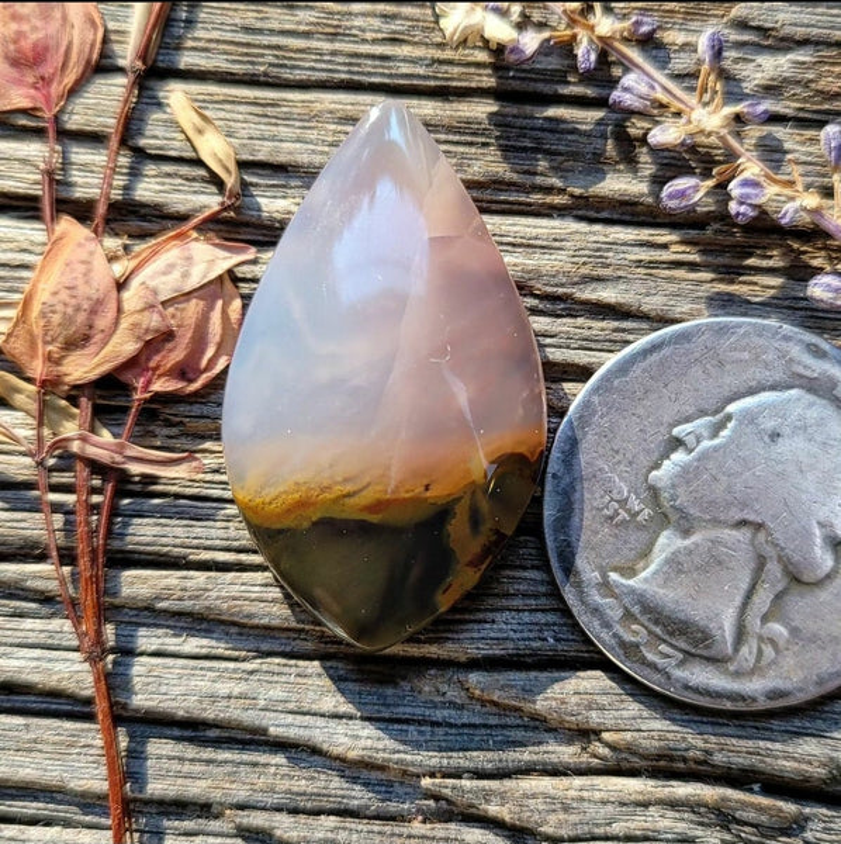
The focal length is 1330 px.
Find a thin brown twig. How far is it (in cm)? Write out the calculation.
Position in the image: (49, 523)
Opposite edges: (38, 386), (80, 644)
Apparent size = √((80 − 38)² + (644 − 386)²) = 261 px
Physical size ≈ 1.6 cm
Distance from the camera = focal length × physical size / apparent size = 1330 × 1.6 / 261 = 8.2 cm
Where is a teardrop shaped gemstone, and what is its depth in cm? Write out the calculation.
Position in the image: (383, 393)
Opposite edges: (374, 646), (395, 106)
Apparent size = √((395 − 374)² + (646 − 106)²) = 540 px
Physical size ≈ 3.2 cm
Distance from the camera = focal length × physical size / apparent size = 1330 × 3.2 / 540 = 7.9 cm
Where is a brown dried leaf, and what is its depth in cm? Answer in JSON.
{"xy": [127, 456], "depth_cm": 8.3}
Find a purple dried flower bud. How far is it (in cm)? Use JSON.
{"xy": [630, 103], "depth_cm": 8.4}
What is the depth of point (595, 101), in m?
0.087
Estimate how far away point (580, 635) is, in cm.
8.4
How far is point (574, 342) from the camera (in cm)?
8.6
